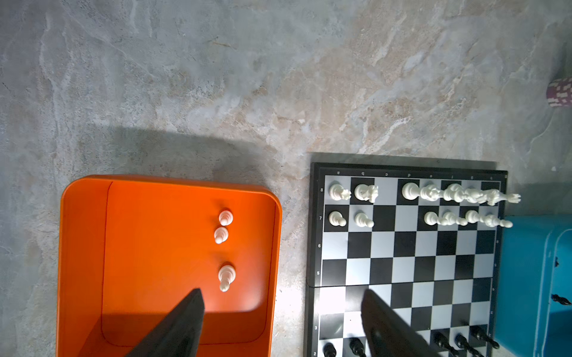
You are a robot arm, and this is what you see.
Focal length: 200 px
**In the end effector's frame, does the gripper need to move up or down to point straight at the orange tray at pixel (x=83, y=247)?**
down

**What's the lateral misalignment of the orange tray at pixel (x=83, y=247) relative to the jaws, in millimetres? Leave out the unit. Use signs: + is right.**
-186

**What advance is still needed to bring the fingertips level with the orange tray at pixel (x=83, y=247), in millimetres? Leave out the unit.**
86

